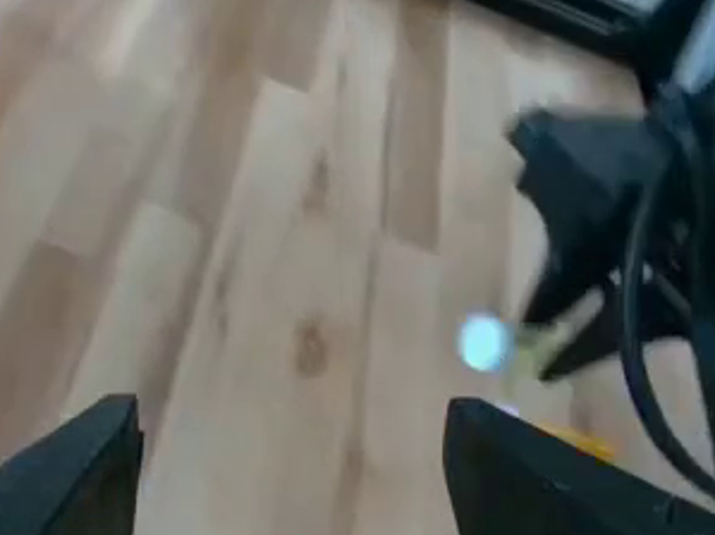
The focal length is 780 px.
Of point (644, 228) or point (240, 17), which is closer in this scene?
point (644, 228)

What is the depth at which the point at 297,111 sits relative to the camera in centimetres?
52.1

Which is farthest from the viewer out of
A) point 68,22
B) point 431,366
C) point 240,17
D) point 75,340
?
point 240,17

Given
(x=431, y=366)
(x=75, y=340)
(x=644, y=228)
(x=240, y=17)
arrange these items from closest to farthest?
1. (x=644, y=228)
2. (x=75, y=340)
3. (x=431, y=366)
4. (x=240, y=17)

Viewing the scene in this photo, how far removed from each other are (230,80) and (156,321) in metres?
0.203

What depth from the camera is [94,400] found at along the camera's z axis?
339mm

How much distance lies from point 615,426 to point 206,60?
0.342m

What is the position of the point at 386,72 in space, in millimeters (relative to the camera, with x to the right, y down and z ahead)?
(19, -144, 590)

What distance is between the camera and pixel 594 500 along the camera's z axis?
0.258 ft

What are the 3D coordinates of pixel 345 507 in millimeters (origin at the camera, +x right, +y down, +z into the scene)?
(-6, 113, 364)

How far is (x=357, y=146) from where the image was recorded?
52.7 centimetres

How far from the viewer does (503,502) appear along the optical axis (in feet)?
0.302

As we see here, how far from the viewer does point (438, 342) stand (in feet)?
1.481

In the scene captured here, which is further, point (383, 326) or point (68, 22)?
point (68, 22)

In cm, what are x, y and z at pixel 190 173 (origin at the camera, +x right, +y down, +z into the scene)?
(-9.9, -5.5, 44.8)

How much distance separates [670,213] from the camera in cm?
32.6

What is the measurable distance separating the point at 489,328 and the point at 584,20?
1.252 feet

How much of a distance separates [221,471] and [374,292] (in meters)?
0.151

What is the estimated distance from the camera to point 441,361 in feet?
1.455

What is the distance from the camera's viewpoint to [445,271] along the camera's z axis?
490mm

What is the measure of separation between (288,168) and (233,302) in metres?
0.115

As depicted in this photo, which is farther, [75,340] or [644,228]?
[75,340]

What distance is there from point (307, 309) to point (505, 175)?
0.217 meters
